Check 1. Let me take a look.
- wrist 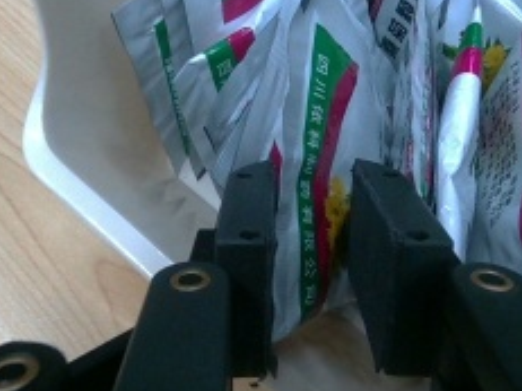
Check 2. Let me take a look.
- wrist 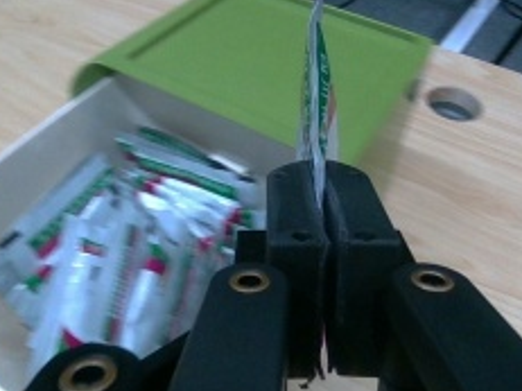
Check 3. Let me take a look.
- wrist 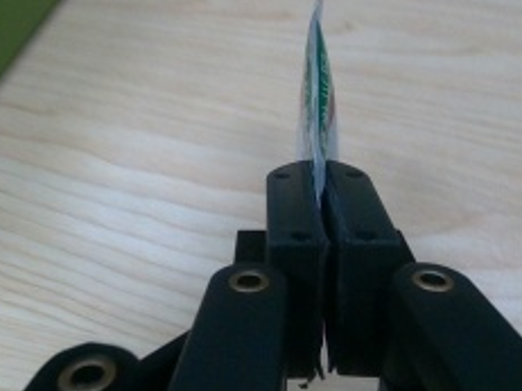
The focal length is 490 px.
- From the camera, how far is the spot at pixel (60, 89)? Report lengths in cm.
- 22.7 centimetres
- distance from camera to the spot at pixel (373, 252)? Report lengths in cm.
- 7.9 centimetres
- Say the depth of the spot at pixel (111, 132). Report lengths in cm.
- 21.4 centimetres
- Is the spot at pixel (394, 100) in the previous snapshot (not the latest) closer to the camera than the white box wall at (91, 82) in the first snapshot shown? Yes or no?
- No
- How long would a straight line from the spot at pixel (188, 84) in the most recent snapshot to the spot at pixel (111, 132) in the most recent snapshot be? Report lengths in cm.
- 4.2 centimetres
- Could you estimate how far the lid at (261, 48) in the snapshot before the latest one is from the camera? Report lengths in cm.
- 25.8 centimetres
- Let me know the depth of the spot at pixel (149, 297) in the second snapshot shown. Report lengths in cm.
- 21.5 centimetres
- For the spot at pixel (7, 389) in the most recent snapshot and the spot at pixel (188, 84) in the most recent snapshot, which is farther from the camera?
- The spot at pixel (188, 84) in the most recent snapshot
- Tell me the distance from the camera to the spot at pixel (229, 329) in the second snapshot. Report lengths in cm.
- 6.4 centimetres
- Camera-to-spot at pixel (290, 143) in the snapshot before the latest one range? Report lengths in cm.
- 20.5 centimetres
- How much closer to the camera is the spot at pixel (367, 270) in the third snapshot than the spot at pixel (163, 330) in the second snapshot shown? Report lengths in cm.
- 12.9 centimetres
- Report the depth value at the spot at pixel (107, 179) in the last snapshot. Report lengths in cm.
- 20.1 centimetres
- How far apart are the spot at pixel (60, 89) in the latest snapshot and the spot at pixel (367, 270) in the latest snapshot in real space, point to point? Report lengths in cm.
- 19.5 centimetres
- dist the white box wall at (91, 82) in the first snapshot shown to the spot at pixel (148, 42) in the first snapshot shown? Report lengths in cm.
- 1.7 centimetres
